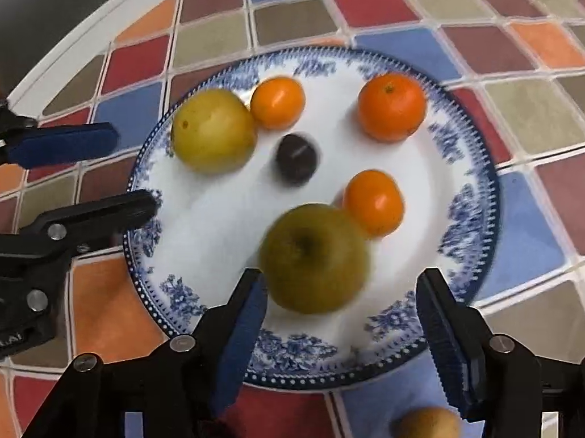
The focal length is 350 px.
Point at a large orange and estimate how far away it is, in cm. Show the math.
Location: (391, 100)
Edges: (392, 73), (392, 142)
Apparent size = 142 − 73 = 69 px
Actual size ≈ 4.0 cm
Distance from the camera = focal length × actual size ÷ apparent size = 350 × 4.0 ÷ 69 = 20.3 cm
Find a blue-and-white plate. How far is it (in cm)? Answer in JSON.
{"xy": [186, 261], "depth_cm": 17.2}
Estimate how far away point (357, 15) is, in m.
0.29
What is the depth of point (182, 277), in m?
0.17
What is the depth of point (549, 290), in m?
0.16
